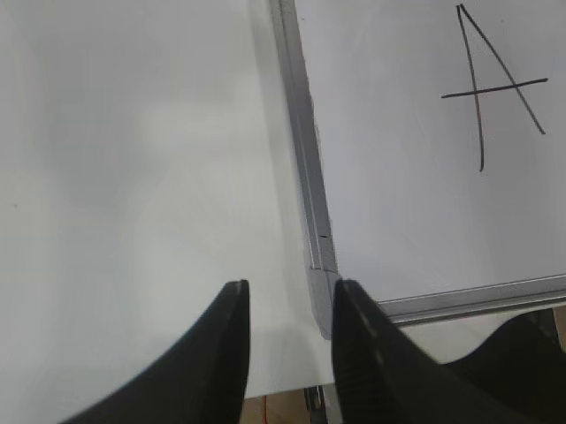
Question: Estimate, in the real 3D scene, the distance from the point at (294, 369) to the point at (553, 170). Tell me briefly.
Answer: Estimated: 22.7 cm.

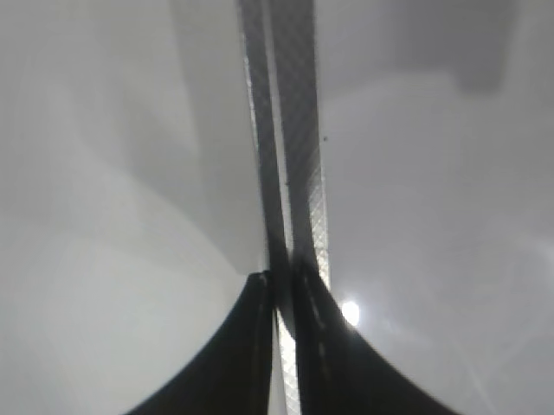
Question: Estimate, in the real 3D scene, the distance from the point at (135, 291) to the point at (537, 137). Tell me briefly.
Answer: Estimated: 12.2 cm.

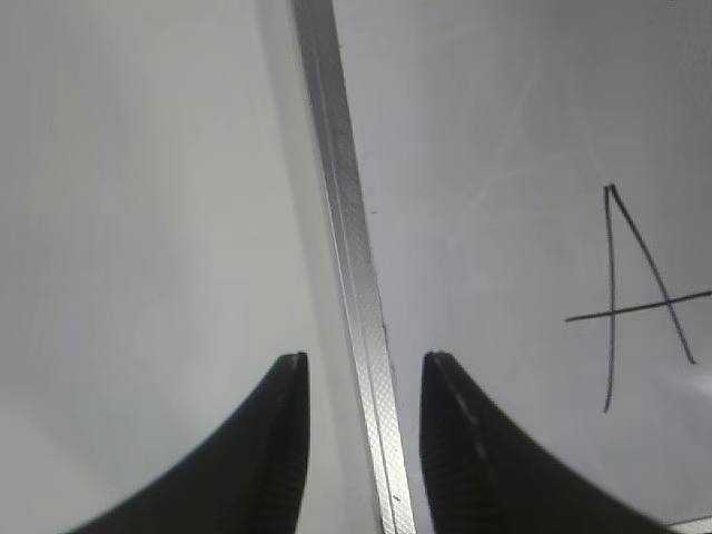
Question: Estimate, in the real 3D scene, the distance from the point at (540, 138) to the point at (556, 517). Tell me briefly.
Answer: Estimated: 22.0 cm.

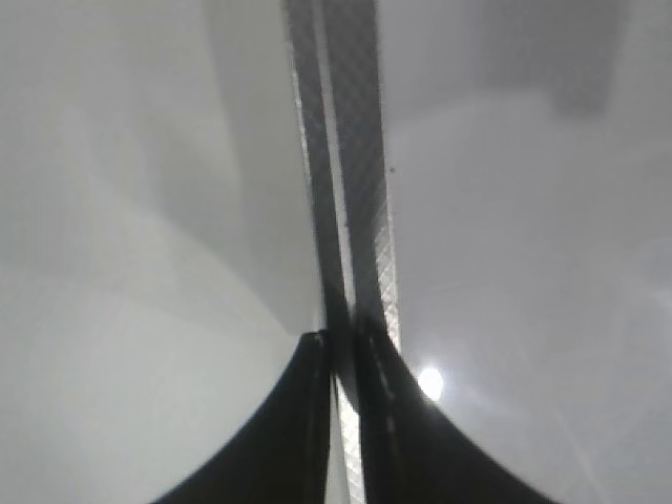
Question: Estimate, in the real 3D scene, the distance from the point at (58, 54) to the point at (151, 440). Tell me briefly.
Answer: Estimated: 9.8 cm.

